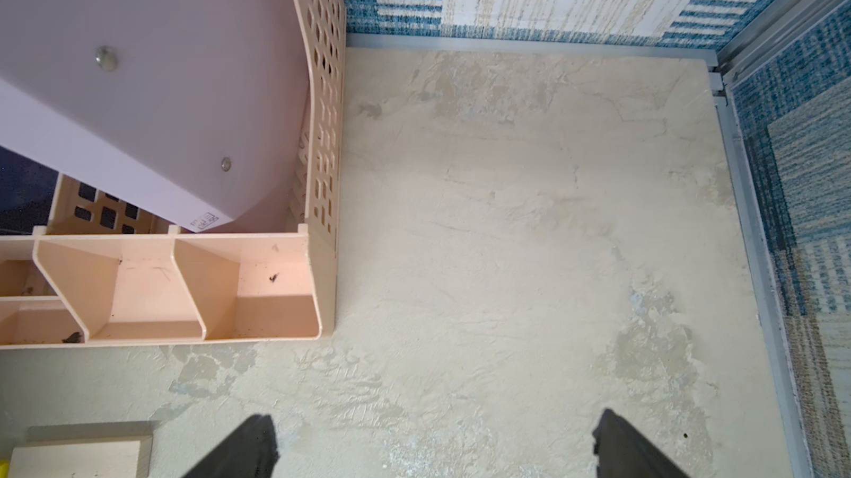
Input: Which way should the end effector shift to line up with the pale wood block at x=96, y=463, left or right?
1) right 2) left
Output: 2
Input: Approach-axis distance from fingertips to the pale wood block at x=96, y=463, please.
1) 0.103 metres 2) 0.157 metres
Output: 1
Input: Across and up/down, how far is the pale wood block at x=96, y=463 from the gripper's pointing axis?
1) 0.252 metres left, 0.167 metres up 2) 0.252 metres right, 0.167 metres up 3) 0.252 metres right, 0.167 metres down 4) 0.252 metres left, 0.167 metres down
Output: 4
